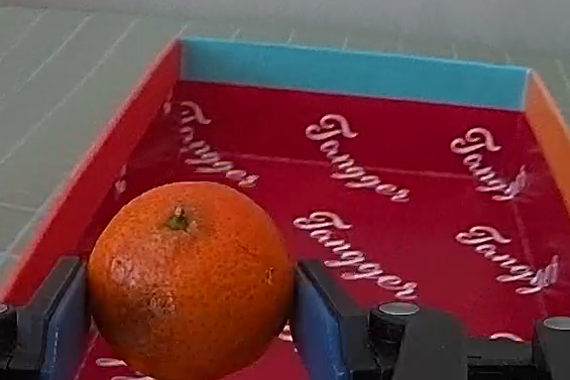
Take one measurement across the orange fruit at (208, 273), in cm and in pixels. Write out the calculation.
Actual size ~ 3.5 cm
Edge pixels: (97, 323), (283, 240)
Apparent size = sqrt((283 - 97)**2 + (323 - 240)**2) = 204 px
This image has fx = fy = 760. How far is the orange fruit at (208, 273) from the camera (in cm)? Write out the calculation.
Distance from the camera = focal length * actual size / apparent size = 760 * 3.5 / 204 = 13.0 cm
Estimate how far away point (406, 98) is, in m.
0.335
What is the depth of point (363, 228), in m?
0.304
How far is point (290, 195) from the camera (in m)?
0.327
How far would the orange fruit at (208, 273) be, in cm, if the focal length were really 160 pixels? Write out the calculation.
Distance from the camera = focal length * actual size / apparent size = 160 * 3.5 / 204 = 2.7 cm
